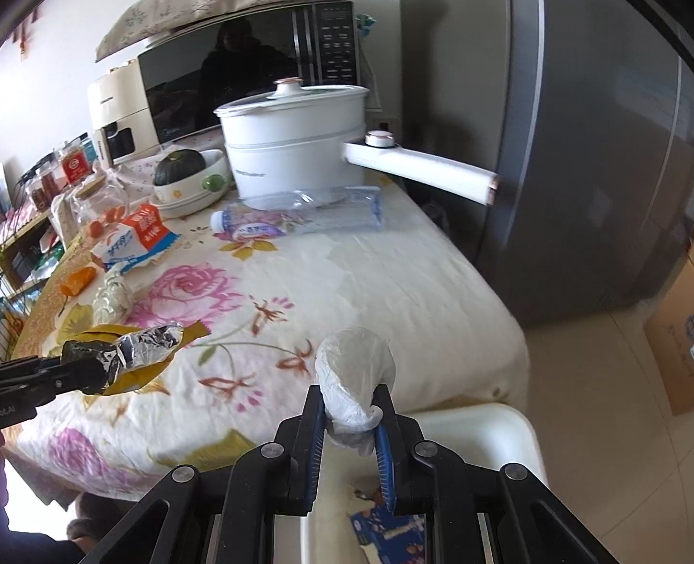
Prompt: the depth at pixel x=403, y=72?
Response: approximately 28 in

Prompt: the depth at pixel x=245, y=242?
Response: approximately 15 in

Prompt: the depth at pixel x=241, y=410?
Response: approximately 8 in

